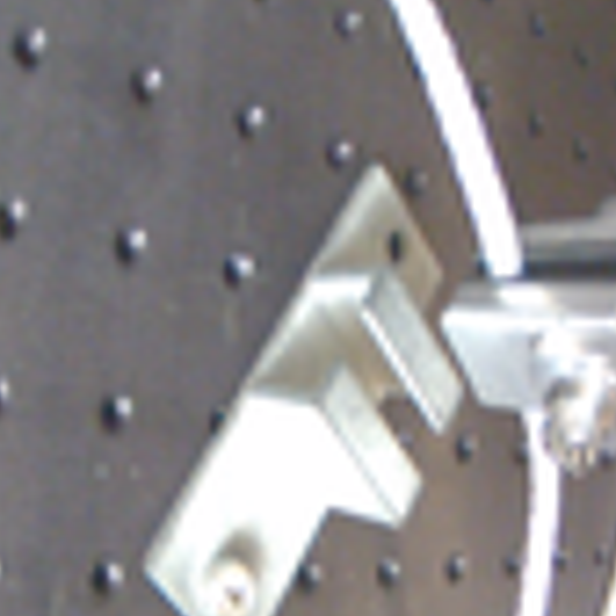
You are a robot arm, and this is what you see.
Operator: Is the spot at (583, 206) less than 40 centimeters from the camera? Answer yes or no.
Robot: Yes.
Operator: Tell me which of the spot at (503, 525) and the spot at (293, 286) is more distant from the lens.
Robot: The spot at (503, 525).
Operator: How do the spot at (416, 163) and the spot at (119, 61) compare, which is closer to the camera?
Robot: The spot at (119, 61).
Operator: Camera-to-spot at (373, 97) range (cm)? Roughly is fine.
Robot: 18 centimeters.
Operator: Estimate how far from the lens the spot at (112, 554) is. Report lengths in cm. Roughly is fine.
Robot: 14 centimeters.
